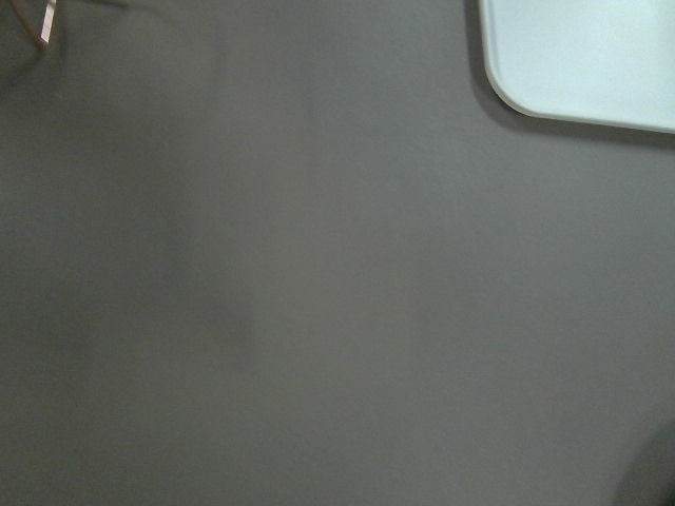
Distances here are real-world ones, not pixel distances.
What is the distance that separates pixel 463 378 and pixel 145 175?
8.42 inches

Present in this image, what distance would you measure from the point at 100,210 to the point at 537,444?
279mm

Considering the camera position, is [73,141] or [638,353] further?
[638,353]

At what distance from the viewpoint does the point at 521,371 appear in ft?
0.964

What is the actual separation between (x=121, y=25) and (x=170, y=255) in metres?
0.141

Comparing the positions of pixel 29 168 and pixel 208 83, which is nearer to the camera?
pixel 29 168

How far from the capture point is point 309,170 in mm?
292

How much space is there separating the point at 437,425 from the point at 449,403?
0.047 ft

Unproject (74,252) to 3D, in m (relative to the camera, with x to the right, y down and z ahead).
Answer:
(-0.136, -0.002, 0.254)

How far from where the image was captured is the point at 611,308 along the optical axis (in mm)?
317

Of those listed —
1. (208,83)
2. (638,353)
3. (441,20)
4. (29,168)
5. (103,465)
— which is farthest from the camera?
(441,20)

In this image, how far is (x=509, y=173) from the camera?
32.2 cm

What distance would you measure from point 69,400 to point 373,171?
0.674 feet

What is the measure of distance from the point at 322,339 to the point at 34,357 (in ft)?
0.471

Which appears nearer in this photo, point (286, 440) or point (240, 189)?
point (286, 440)

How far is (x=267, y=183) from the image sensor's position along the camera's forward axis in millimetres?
284

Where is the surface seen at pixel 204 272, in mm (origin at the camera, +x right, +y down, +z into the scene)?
(-73, 9, 266)

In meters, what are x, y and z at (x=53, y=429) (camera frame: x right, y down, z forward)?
(-0.137, 0.083, 0.235)

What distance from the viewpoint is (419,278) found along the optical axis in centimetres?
29.2

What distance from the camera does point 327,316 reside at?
27.5 centimetres

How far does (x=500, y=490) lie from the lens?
276mm

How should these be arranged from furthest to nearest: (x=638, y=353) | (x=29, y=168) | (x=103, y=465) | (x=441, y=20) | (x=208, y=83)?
(x=441, y=20), (x=638, y=353), (x=208, y=83), (x=29, y=168), (x=103, y=465)

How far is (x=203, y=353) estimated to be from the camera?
10.11 inches
